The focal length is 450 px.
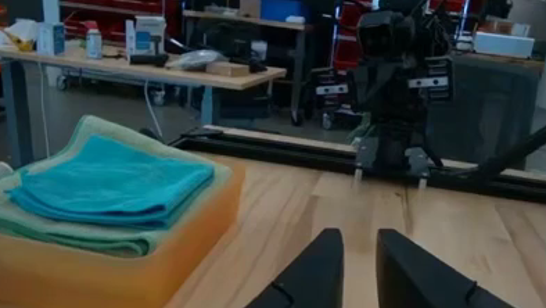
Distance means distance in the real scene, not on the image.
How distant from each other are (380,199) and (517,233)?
194 millimetres

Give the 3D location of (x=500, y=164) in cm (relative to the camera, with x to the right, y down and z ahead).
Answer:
(37.4, 1.6, 69.7)

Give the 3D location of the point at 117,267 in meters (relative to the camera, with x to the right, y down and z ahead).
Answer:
(-0.117, 0.086, 0.351)

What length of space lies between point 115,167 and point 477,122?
145.0cm

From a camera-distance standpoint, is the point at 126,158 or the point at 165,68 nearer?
the point at 126,158

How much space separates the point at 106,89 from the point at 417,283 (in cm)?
502.7

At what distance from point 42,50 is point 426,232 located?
2.288 m

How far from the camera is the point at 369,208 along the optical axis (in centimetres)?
61.2

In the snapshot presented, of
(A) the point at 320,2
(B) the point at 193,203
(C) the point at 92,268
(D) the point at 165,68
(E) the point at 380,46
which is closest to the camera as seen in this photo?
(C) the point at 92,268

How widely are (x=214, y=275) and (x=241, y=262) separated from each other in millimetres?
35

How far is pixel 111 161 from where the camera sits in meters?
0.483

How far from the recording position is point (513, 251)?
51.4 cm

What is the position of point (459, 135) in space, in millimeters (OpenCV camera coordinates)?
(702, -71, 1625)

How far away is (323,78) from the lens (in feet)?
1.956

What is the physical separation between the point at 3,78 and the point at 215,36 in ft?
4.109

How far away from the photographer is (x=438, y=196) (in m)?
0.674

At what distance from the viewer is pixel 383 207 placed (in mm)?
621

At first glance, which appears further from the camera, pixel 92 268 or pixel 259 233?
pixel 259 233

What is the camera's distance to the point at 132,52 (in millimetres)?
2372

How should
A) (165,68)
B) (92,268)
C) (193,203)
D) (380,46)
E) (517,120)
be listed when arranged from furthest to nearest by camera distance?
1. (165,68)
2. (517,120)
3. (380,46)
4. (193,203)
5. (92,268)

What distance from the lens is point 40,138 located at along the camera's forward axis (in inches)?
128.70

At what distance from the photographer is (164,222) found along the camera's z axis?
387 mm

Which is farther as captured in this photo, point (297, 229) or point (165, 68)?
point (165, 68)
